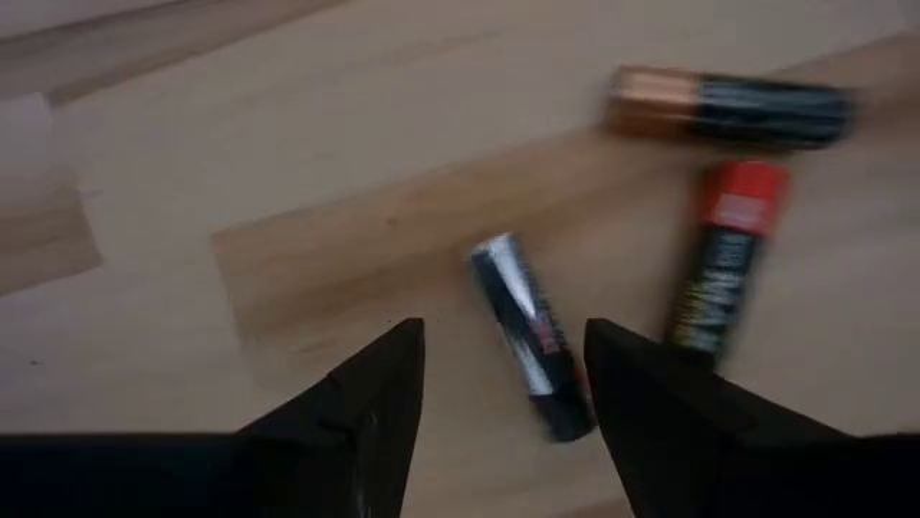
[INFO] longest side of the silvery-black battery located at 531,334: 2 inches
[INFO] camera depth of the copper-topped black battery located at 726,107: 4 inches
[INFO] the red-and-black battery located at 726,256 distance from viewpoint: 4 inches
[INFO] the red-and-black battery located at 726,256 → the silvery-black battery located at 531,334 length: 2 inches
